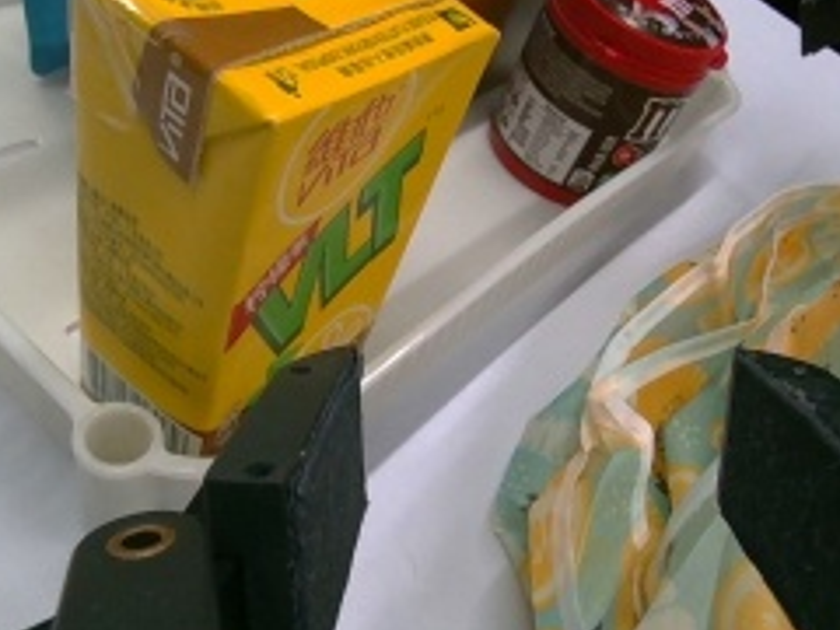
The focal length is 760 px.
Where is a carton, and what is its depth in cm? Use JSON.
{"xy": [250, 169], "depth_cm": 11.5}
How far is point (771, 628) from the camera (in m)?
0.163
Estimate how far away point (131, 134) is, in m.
0.123
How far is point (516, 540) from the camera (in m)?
0.205
